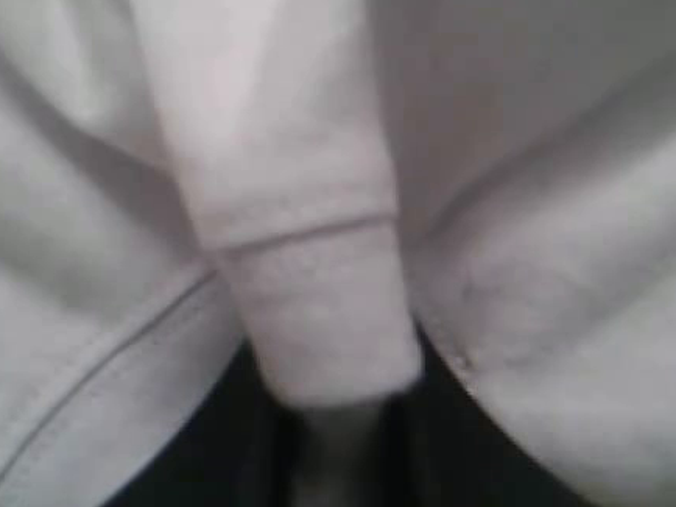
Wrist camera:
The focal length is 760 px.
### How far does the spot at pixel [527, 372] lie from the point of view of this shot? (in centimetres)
Roughly 11 cm from the viewpoint.

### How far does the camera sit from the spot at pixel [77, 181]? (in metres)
0.11 m from the camera.

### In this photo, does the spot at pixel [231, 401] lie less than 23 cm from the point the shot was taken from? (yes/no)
yes

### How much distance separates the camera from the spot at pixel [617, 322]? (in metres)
Roughly 0.11 m from the viewpoint.

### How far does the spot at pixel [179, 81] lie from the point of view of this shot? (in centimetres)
9 cm, roughly.

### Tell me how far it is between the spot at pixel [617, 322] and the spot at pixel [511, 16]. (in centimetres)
I get 5 cm.

